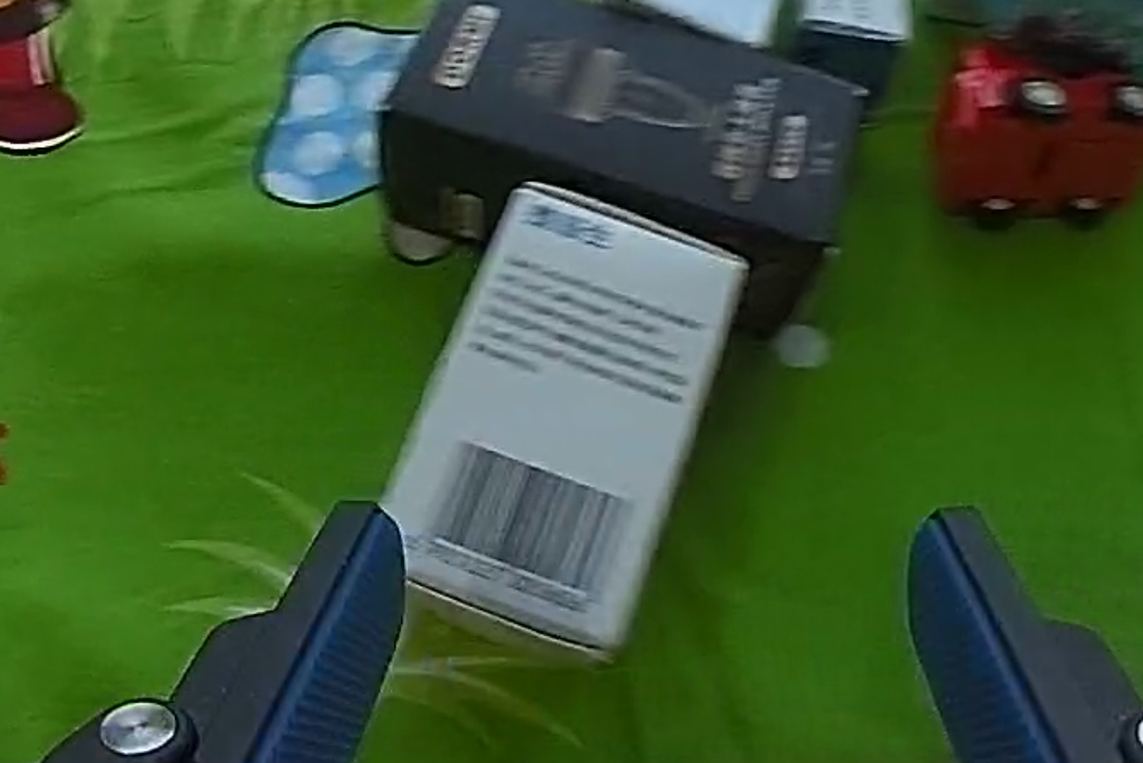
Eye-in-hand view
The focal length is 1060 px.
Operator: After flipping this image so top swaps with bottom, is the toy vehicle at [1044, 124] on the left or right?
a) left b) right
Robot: b)
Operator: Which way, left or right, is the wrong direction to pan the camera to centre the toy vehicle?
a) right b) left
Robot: b)
